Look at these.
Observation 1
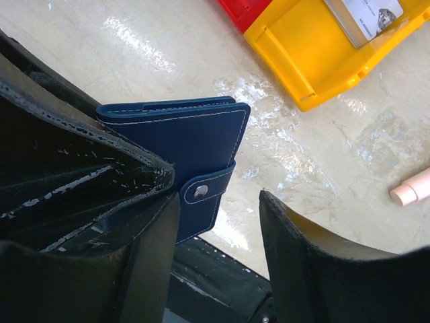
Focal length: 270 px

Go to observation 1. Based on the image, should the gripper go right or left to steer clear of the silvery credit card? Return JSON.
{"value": "left"}
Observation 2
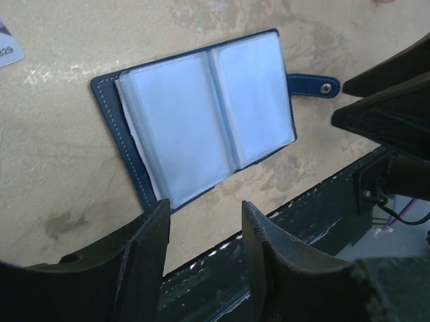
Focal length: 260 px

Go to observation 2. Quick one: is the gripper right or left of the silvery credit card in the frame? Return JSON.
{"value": "right"}
